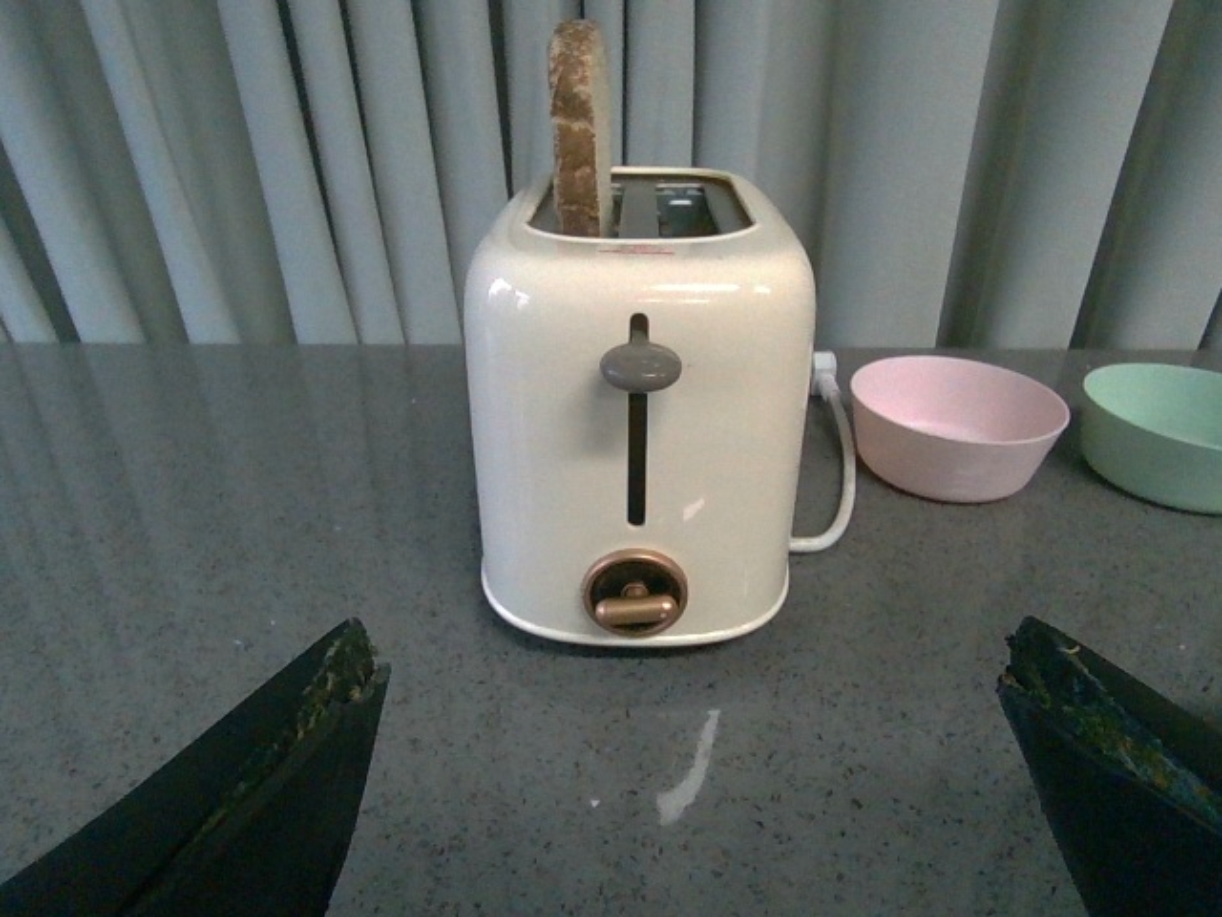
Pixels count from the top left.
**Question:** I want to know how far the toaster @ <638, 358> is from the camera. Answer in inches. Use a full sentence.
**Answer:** From where the picture was taken, the toaster @ <638, 358> is about 8.8 in away.

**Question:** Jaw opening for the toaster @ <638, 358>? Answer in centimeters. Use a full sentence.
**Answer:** The real-world width of the toaster @ <638, 358> is close to 11.7 cm.

